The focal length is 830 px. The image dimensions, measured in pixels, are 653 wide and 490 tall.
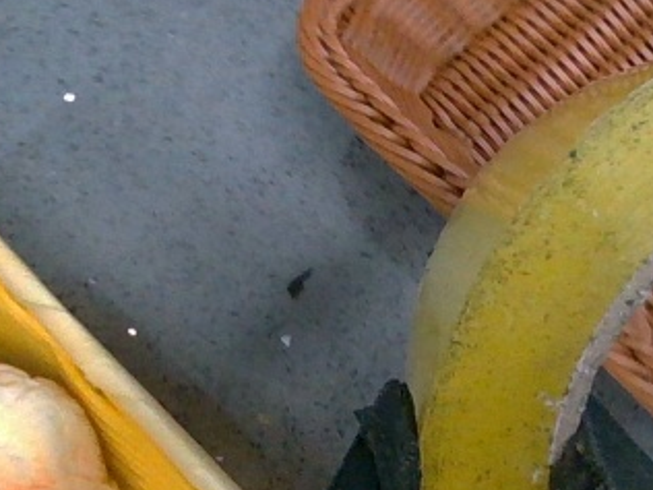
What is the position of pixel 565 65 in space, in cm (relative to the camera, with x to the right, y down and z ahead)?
(9.2, -6.9, 31.2)

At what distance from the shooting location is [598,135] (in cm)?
8.1

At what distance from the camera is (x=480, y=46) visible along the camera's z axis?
320mm

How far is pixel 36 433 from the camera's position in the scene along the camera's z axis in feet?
0.768

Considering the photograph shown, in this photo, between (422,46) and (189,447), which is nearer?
(189,447)

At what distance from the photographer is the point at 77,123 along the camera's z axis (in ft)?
1.134

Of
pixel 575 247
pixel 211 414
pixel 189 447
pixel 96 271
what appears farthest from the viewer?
pixel 96 271

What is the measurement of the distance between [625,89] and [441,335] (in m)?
0.033

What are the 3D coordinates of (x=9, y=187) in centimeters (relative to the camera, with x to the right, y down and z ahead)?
(-12.5, -2.3, 33.9)

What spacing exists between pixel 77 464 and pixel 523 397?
0.189 metres

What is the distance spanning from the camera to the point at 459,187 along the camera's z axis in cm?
24.7

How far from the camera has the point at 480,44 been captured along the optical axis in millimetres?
321

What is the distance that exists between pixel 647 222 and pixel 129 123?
11.33 inches

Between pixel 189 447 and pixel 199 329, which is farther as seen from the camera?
pixel 199 329

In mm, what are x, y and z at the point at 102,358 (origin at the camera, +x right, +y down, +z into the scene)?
(-64, 33, 243)

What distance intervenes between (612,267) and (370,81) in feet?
0.614

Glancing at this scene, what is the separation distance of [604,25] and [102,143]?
0.205 meters

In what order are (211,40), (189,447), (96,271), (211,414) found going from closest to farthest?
(189,447)
(211,414)
(96,271)
(211,40)

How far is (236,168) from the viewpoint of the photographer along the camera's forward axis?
0.330 m

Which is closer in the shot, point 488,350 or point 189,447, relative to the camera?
point 488,350

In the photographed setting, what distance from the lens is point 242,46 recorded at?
34.8 cm

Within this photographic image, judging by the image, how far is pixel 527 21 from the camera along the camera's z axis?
1.054 feet
